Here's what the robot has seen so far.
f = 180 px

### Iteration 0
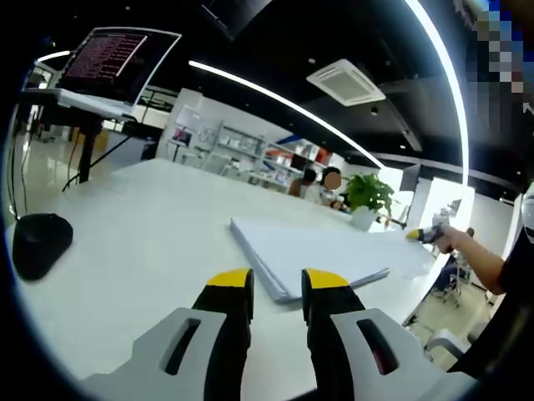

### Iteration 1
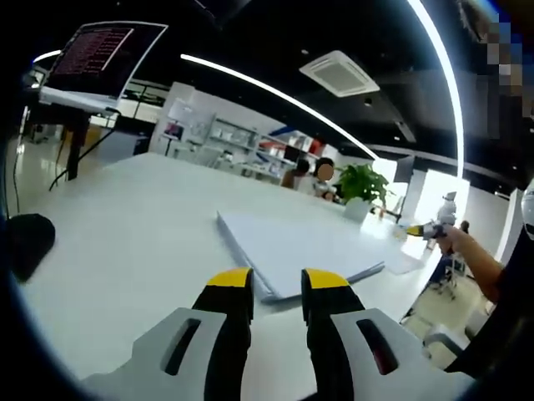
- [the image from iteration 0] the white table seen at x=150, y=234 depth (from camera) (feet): 0.6
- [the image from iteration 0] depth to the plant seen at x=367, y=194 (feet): 2.9
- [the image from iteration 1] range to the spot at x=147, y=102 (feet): 12.2
